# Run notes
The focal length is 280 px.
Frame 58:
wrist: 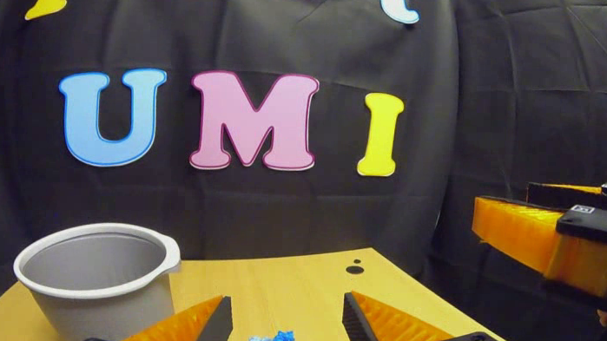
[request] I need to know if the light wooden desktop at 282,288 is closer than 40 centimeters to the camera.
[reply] No
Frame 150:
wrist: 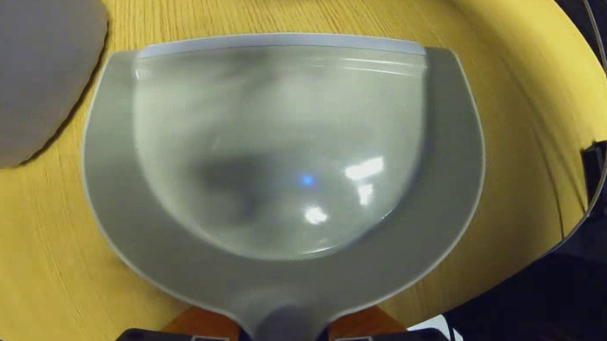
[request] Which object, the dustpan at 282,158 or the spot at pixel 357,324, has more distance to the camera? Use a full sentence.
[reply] Of the dustpan at 282,158 and the spot at pixel 357,324, the more remote from the camera is the dustpan at 282,158.
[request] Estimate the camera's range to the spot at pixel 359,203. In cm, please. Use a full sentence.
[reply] Along the camera's viewing axis, the spot at pixel 359,203 is 13.3 centimeters out.
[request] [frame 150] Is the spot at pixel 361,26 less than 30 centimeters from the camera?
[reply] Yes
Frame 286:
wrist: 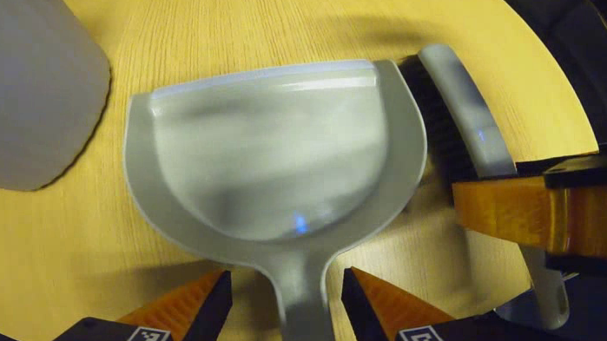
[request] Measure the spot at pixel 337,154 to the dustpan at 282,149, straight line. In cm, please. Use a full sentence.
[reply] The dustpan at 282,149 lies at a distance from the spot at pixel 337,154 of about 3.4 centimeters.
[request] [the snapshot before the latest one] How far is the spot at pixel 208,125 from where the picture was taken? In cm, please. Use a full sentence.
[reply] From where the picture was taken, the spot at pixel 208,125 is about 12.8 centimeters away.
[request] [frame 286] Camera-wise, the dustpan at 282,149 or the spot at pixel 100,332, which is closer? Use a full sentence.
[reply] Of the dustpan at 282,149 and the spot at pixel 100,332, the camera is closer to the spot at pixel 100,332.
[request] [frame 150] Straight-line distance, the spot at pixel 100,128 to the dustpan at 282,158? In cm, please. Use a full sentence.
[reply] Going straight from the spot at pixel 100,128 to the dustpan at 282,158 covers 9.2 centimeters.
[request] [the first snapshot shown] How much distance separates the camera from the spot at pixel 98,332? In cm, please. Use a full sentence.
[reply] The depth of the spot at pixel 98,332 is 16.9 centimeters.
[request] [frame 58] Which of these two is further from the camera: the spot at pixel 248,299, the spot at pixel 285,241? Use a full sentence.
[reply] Of the spot at pixel 248,299 and the spot at pixel 285,241, the one farther from the camera is the spot at pixel 285,241.
